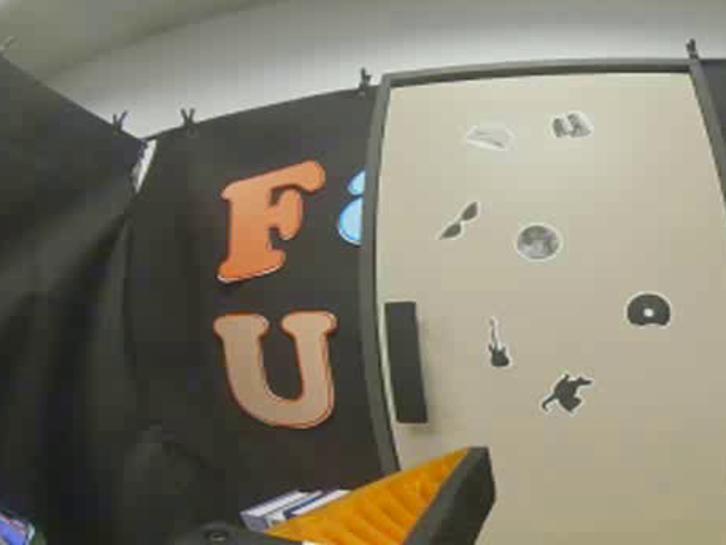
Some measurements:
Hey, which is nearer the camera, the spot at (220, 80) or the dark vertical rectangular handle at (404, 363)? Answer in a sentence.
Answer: The spot at (220, 80) and the dark vertical rectangular handle at (404, 363) differ in depth, and the closer of them is the dark vertical rectangular handle at (404, 363).
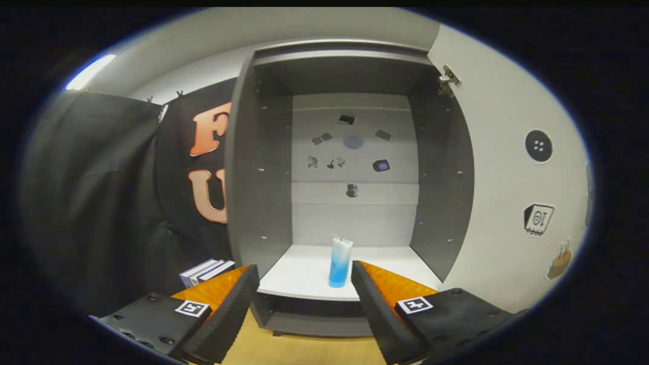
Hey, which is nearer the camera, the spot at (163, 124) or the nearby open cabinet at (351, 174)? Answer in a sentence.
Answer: The spot at (163, 124) and the nearby open cabinet at (351, 174) differ in depth, and the closer of them is the nearby open cabinet at (351, 174).
